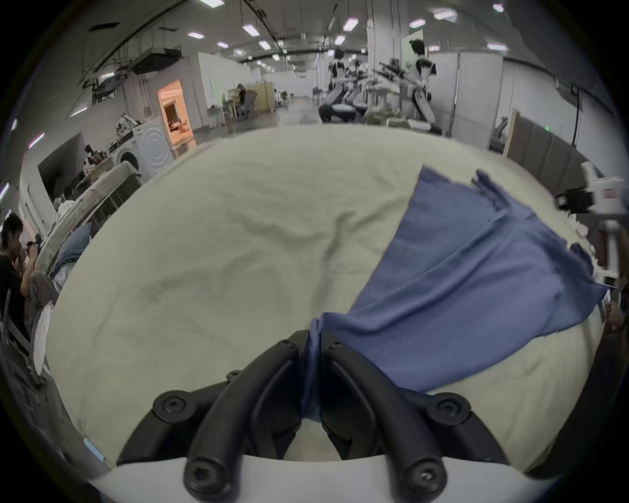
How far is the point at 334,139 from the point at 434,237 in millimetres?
483

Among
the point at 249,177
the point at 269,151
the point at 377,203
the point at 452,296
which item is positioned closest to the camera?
the point at 452,296

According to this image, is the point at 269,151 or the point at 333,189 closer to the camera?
the point at 333,189

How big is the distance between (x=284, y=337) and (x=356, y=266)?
0.100 meters

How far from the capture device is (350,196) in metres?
0.281

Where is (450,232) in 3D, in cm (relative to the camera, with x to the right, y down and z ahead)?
(18.3, -2.7, 20.8)

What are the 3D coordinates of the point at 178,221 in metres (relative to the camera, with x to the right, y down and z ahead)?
(-0.244, -0.056, 0.274)

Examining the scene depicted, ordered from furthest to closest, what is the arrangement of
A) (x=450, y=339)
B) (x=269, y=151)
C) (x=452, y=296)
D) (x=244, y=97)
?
(x=244, y=97) → (x=269, y=151) → (x=452, y=296) → (x=450, y=339)

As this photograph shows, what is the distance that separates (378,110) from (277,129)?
35.92 inches

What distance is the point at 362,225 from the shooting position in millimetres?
231

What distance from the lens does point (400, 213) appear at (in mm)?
247

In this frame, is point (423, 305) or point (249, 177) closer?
point (423, 305)

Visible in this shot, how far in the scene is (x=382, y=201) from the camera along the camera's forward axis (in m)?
0.269

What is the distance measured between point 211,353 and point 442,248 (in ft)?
0.884

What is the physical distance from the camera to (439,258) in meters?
0.180

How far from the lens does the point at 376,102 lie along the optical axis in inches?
121.93

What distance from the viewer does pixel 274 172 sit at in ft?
1.192

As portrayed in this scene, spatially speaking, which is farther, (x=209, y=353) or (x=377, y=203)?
(x=377, y=203)

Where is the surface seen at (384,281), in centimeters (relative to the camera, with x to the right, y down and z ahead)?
(6.9, 2.8, 17.4)

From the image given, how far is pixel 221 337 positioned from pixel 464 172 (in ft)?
2.089

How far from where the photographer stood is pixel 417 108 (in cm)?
174.5

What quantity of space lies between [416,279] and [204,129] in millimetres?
7711

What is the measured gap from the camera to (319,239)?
8.58 inches
